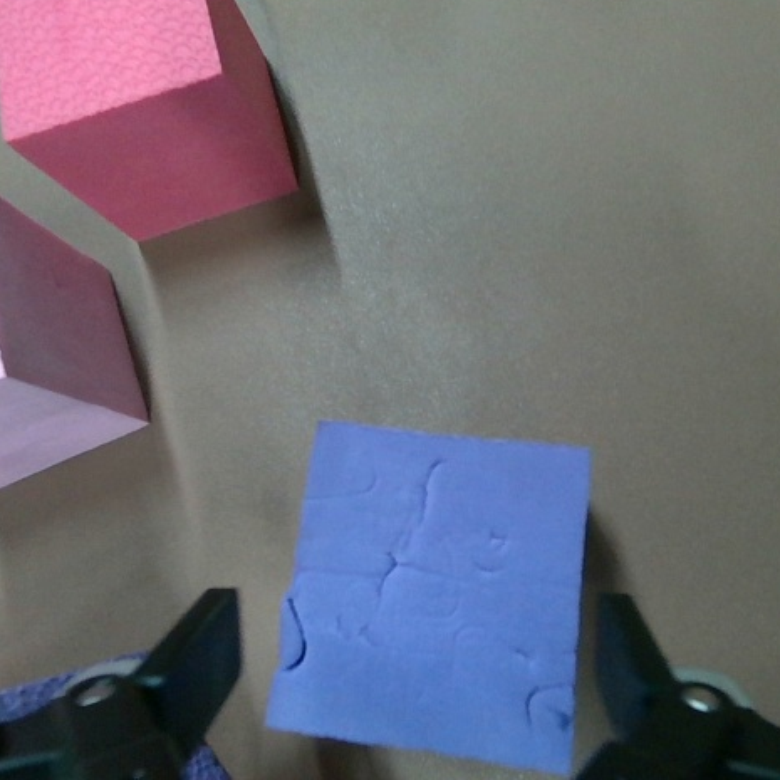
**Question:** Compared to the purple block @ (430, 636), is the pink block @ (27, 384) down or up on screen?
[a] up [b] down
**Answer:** [a]

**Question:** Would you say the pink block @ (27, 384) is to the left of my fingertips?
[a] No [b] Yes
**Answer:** [b]

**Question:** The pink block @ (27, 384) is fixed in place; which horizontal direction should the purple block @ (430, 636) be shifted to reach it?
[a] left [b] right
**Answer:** [a]

